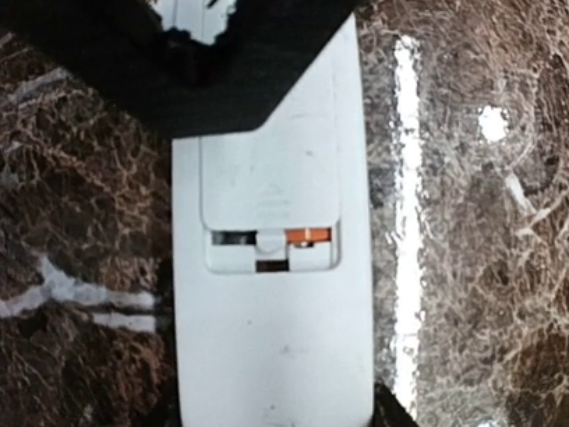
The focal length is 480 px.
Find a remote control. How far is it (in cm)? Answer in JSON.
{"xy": [275, 364], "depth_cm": 7.8}
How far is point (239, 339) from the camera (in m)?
0.079
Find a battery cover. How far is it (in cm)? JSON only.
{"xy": [272, 155], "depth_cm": 8.3}
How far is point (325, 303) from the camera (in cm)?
8.0
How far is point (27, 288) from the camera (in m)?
0.099
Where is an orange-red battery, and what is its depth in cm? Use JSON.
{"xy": [307, 235], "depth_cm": 8.2}
